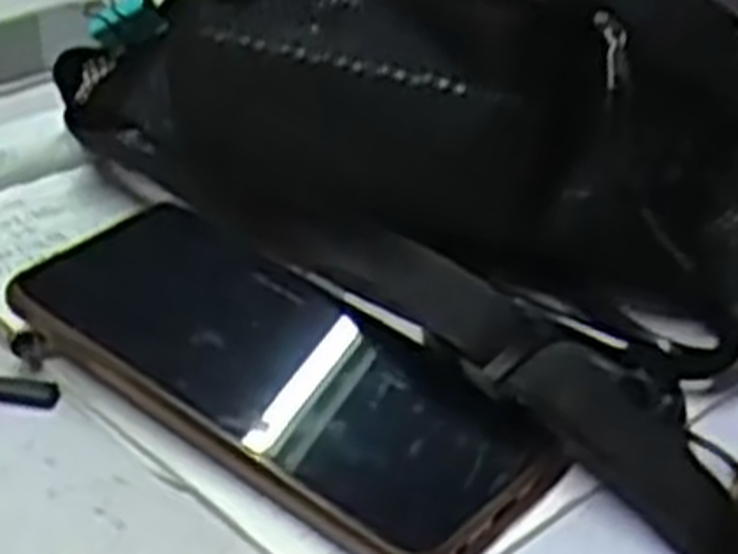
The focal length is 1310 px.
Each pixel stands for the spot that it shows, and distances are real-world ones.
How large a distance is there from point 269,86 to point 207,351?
10.4 cm

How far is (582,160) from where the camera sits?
42.2 cm

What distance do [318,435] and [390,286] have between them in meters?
0.066

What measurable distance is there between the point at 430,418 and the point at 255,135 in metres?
0.124

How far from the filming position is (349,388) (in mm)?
378

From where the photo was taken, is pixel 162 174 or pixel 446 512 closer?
pixel 446 512

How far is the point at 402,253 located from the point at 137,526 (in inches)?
4.74

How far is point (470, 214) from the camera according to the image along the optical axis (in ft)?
1.403

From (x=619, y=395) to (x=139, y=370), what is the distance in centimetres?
13.9

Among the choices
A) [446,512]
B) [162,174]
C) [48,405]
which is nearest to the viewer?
[446,512]

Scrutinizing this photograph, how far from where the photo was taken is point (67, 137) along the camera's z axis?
501mm

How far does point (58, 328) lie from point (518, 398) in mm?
137

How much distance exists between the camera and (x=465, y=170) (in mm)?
424

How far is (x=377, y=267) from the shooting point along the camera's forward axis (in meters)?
0.411

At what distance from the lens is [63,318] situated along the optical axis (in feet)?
1.280

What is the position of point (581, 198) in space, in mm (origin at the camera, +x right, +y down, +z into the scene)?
(67, -24, 422)

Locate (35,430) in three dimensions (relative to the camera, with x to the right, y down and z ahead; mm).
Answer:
(-98, 45, 379)

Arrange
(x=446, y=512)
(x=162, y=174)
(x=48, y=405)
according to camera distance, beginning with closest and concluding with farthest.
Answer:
(x=446, y=512), (x=48, y=405), (x=162, y=174)

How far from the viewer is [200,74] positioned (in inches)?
18.06

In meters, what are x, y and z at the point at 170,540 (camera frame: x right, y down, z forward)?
(-0.053, 0.071, 0.345)

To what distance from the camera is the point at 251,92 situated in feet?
1.466

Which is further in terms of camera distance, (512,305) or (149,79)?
(149,79)
